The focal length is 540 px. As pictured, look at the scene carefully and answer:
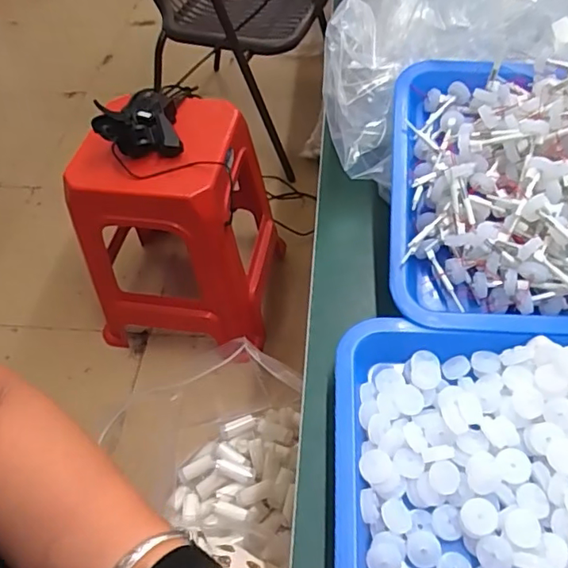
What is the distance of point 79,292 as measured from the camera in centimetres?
134.3

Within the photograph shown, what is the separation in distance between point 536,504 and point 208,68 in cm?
220.1

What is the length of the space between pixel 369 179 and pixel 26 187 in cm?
149.9

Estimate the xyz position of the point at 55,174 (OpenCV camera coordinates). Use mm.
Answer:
(-717, -344, 1687)

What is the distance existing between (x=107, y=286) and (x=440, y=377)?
928mm

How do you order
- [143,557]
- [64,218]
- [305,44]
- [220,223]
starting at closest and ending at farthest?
[143,557] < [220,223] < [64,218] < [305,44]

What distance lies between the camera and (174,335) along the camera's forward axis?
4.293 feet

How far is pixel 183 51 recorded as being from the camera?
5.353 ft

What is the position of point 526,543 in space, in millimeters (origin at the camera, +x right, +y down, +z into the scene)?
(144, 154, 319)

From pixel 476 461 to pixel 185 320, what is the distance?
0.891 meters

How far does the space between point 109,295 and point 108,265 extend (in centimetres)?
9.5

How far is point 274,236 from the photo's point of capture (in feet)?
4.443

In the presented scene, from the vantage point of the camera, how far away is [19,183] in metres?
1.724

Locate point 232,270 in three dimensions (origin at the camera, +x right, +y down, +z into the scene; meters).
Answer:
(-0.105, -0.027, 1.107)

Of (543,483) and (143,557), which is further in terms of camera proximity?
(543,483)

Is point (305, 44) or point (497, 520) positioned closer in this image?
point (497, 520)

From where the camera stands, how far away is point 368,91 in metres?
0.514

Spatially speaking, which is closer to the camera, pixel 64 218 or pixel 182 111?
pixel 182 111

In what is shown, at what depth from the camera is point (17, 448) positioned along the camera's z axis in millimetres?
295

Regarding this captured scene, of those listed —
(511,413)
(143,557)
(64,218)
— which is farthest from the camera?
(64,218)

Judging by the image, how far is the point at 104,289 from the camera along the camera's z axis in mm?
1172

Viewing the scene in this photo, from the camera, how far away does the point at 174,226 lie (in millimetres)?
993

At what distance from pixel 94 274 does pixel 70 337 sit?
282 mm
